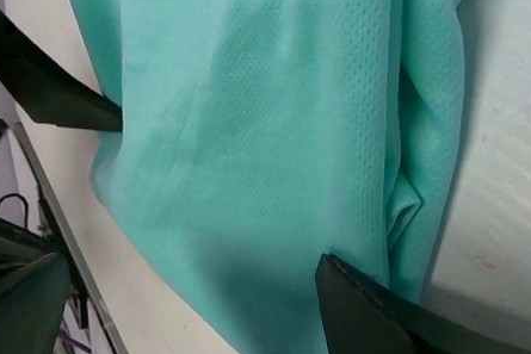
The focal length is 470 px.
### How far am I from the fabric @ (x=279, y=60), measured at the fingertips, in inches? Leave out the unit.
2.6

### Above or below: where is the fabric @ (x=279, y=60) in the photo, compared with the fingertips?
above

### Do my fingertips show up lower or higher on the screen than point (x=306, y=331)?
higher

